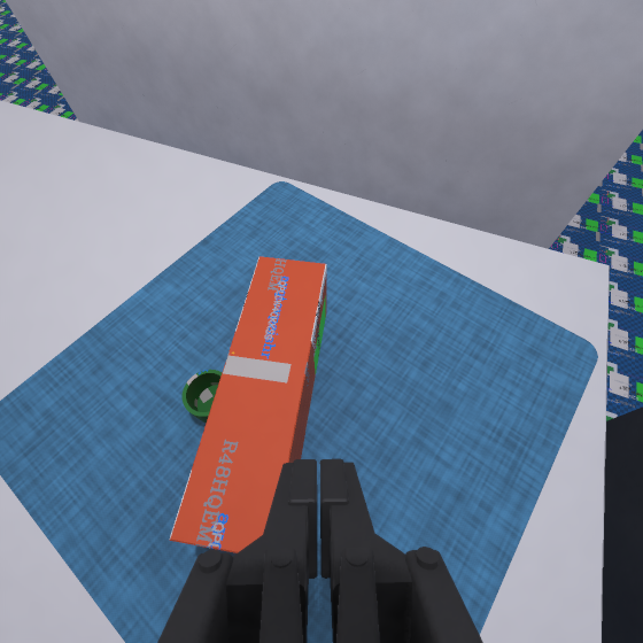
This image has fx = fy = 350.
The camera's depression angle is 60 degrees.
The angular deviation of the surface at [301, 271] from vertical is 90 degrees.
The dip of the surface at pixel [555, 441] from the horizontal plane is 0 degrees.
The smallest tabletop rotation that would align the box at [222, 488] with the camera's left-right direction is 81 degrees.
